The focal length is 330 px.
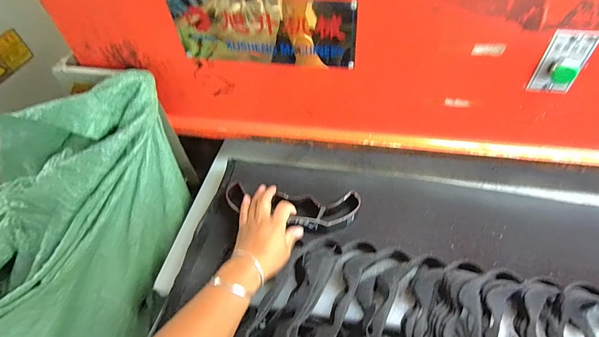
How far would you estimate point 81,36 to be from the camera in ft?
1.90

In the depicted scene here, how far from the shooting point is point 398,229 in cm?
55.4

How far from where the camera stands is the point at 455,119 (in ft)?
1.80

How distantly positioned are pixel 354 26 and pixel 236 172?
0.34 m

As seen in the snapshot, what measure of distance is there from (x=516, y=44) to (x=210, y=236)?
55.1 centimetres

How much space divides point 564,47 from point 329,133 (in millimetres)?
380

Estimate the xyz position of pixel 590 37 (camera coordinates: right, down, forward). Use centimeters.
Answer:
(38.5, -17.4, 40.3)

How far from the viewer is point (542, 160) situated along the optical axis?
21.49 inches

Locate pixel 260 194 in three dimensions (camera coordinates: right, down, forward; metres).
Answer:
(-0.063, 0.043, 0.555)

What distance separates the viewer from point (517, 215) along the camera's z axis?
0.55 meters

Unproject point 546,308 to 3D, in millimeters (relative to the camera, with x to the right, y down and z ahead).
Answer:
(368, 208, 455)

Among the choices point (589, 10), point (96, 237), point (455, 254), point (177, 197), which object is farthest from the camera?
point (177, 197)

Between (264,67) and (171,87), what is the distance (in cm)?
19.3

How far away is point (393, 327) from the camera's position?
475mm

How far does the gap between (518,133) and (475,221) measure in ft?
0.57

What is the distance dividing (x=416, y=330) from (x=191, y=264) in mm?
359

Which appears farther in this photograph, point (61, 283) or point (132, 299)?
point (132, 299)

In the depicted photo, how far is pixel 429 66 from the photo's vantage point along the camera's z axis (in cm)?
49.1

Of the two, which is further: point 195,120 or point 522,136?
point 195,120

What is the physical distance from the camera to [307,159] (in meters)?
0.71

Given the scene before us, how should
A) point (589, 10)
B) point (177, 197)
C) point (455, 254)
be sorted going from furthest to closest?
point (177, 197) > point (455, 254) > point (589, 10)

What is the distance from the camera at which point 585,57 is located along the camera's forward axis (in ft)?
1.38

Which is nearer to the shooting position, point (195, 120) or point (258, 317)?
point (258, 317)
